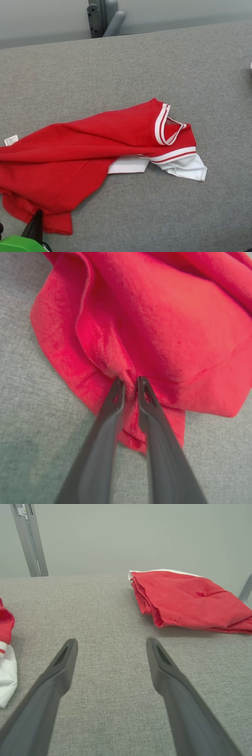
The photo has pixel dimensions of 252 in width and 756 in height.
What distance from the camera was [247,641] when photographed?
0.267 meters

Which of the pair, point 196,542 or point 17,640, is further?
point 196,542

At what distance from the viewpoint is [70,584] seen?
0.338 meters

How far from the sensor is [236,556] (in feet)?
2.583

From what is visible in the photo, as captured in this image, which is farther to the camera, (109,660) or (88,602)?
(88,602)

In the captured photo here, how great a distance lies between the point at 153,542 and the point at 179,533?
9.9cm

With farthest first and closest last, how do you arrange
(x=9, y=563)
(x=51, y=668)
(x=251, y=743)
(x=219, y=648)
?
(x=9, y=563), (x=219, y=648), (x=251, y=743), (x=51, y=668)

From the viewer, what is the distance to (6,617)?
0.183 m

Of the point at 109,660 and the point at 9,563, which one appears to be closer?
the point at 109,660

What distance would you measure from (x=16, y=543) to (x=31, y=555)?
0.061 metres

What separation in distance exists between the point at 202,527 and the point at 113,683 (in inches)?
28.35

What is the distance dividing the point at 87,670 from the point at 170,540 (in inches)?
25.61

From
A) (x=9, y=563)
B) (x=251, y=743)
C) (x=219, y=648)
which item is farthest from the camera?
(x=9, y=563)

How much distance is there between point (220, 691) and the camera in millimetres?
198

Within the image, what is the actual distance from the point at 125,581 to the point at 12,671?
10.72 inches

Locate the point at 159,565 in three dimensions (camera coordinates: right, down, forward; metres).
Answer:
(0.139, -0.265, 0.728)

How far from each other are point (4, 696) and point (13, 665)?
0.111 ft

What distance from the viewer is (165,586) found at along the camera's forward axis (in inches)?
10.82

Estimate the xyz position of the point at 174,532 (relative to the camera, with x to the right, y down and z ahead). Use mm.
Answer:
(179, -363, 653)

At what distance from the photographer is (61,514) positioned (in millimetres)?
532

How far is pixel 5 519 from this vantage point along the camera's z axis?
495 millimetres

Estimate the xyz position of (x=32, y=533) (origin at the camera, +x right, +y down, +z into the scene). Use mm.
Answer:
(-315, -330, 542)

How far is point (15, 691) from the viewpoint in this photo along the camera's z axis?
166 millimetres
